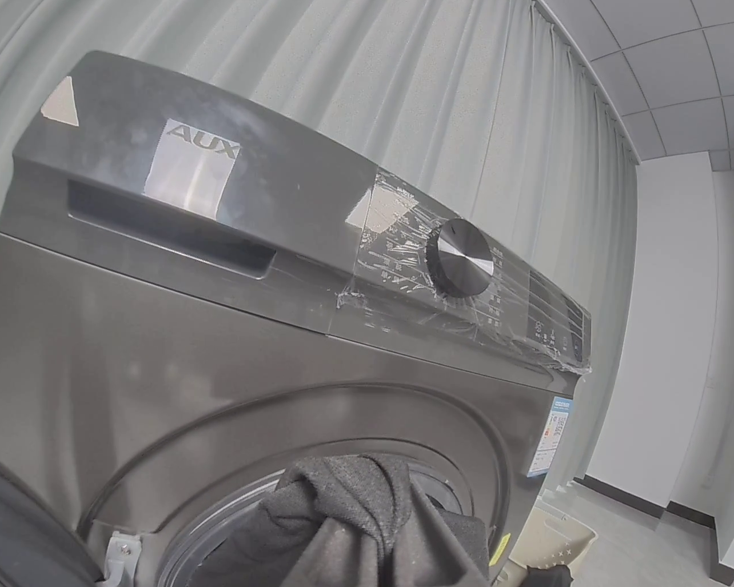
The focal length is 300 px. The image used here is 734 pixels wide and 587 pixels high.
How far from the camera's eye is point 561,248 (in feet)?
4.187

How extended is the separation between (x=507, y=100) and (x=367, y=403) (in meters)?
1.419

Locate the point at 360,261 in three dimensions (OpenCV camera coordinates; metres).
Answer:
(-0.004, -0.020, 0.182)

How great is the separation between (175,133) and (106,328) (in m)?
0.111

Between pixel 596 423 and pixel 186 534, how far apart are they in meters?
2.563

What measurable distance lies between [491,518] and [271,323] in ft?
1.182

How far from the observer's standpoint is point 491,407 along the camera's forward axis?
0.851 ft

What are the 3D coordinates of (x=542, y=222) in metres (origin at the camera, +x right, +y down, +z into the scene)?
(0.775, -0.327, 1.184)

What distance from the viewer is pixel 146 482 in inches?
5.54

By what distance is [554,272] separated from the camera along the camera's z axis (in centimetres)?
124.2

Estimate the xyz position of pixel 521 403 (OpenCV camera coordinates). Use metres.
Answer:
(0.166, 0.117, 0.282)

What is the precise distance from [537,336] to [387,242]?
0.196 metres

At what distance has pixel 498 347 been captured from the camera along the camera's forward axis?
0.252 metres

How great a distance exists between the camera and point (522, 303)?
268mm

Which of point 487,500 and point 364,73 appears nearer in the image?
point 487,500

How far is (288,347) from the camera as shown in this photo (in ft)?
0.567

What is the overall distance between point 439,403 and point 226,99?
270 mm

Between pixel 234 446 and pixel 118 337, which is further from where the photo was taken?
pixel 234 446

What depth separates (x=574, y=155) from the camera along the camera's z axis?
4.540 ft

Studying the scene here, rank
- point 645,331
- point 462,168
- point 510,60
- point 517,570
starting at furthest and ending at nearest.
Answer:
point 645,331
point 510,60
point 462,168
point 517,570

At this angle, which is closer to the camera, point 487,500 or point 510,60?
point 487,500

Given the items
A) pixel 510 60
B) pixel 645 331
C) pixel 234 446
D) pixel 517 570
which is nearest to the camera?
pixel 234 446

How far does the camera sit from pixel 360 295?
0.188 m
